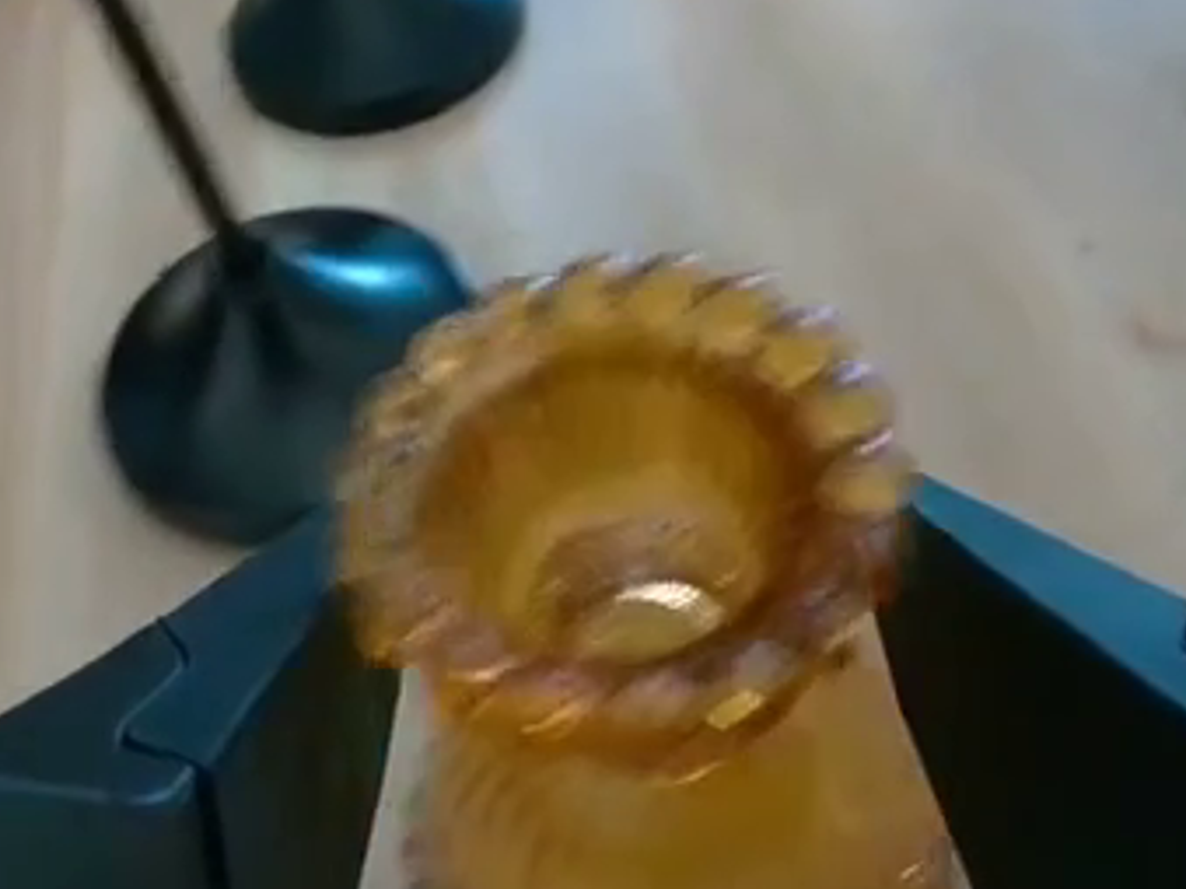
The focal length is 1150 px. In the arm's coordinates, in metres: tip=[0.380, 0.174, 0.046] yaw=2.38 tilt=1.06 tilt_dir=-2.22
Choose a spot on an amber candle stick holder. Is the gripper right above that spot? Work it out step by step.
Amber candle stick holder: pixel (613, 540)
Where the gripper would land: (668, 540)
Offset right in the image ≈ -0.002 m
Offset up in the image ≈ -0.009 m
Image right, in the arm's axes = (cos(yaw), sin(yaw)) = (cos(2.38), sin(2.38)) = (-0.724, 0.690)
Image up, in the arm's axes = (-sin(yaw), cos(yaw)) = (-0.690, -0.724)
Move = offset right × image right + offset up × image up = -0.002 × (-0.724, 0.690) + (-0.009) × (-0.690, -0.724) = (0.008, 0.005) m
Goal = tip + move = (0.380, 0.174) + (0.008, 0.005) = (0.388, 0.179) m
Distance to move = √(0.008² + 0.005²) = 0.009 m
Lined up (within 0.02 m)? 0.009 < 0.02, so yes
